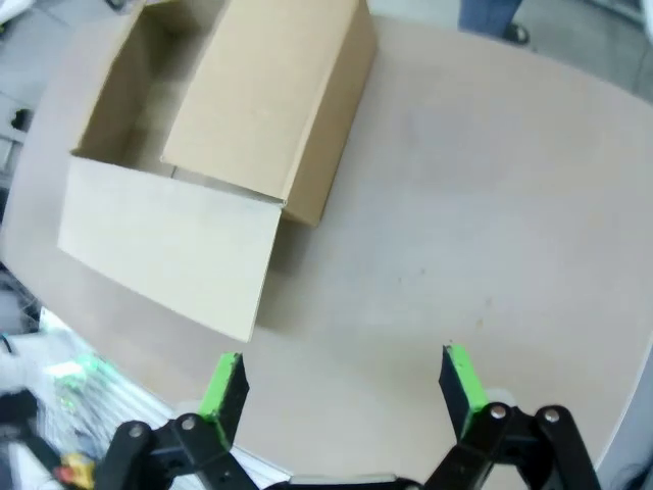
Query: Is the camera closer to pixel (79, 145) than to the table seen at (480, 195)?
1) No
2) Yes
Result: 1
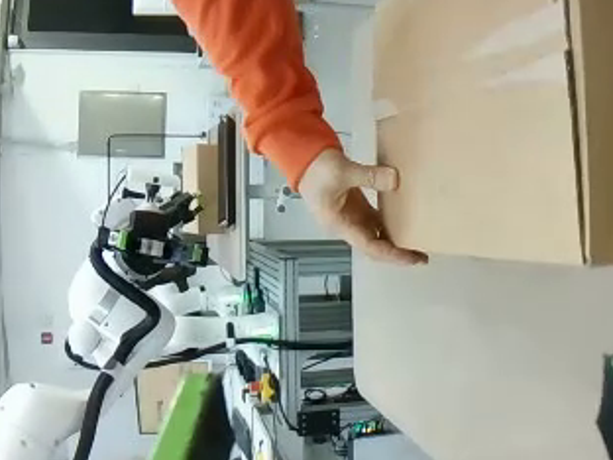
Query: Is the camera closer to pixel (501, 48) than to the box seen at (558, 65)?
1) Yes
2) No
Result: 2
